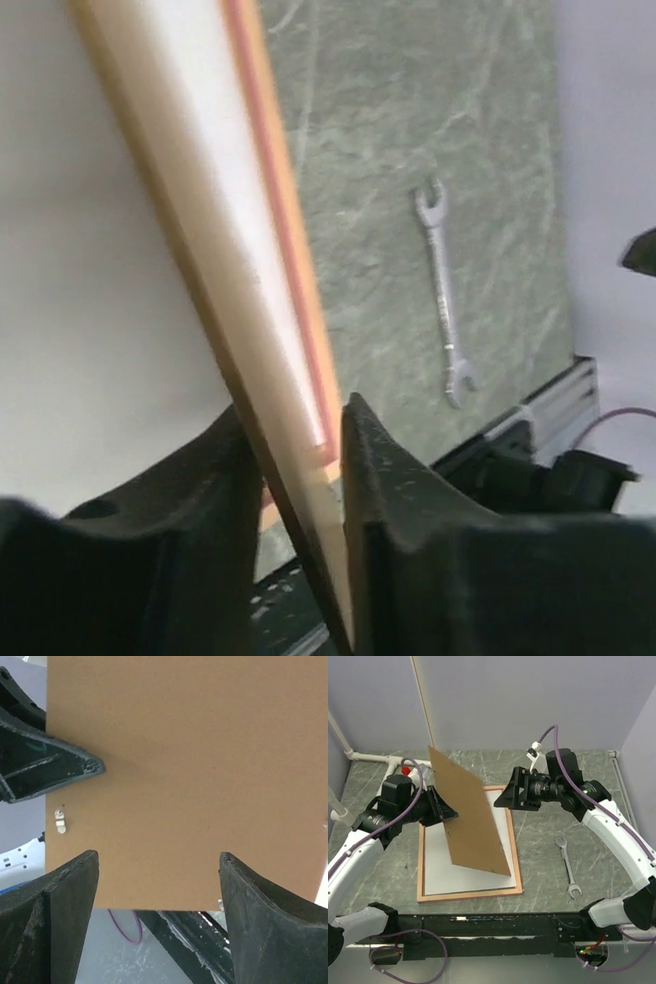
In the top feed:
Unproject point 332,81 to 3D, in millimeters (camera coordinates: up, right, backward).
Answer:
(188, 4, -450)

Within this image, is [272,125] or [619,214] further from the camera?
[619,214]

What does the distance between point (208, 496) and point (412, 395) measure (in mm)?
475

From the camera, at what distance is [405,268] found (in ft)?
1.719

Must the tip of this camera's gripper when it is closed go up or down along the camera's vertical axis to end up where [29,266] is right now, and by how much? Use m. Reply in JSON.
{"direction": "up", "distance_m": 0.051}

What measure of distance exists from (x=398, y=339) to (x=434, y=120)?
0.668ft

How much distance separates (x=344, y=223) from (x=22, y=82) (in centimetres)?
24.1

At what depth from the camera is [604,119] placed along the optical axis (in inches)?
28.06

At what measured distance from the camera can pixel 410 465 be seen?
94 millimetres

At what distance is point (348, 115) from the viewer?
465 millimetres

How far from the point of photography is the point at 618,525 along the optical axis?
3.3cm

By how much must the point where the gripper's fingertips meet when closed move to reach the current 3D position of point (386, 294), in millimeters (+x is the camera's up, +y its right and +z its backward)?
(47, 55, -360)

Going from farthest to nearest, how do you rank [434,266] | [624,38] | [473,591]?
1. [624,38]
2. [434,266]
3. [473,591]

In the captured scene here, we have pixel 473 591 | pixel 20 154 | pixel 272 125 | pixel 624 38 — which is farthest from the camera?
pixel 624 38

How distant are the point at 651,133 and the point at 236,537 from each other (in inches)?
29.91

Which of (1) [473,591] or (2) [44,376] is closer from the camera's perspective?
(1) [473,591]

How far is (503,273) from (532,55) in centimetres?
24.7

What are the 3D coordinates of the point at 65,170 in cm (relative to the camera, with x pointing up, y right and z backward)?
(8.6, -14.2, -32.1)

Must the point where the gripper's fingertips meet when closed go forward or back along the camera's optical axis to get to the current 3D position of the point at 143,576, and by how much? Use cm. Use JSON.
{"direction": "back", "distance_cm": 10.1}

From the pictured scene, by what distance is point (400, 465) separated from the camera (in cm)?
9.4

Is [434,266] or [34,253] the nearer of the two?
[34,253]

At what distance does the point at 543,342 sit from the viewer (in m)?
0.719

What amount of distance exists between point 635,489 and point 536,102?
428 millimetres

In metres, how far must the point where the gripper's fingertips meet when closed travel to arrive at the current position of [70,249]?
0.231

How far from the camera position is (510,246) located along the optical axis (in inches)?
25.48

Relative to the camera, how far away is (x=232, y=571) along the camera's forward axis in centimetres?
7.7

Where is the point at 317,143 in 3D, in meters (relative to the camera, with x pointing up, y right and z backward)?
(0.138, -0.008, -0.444)
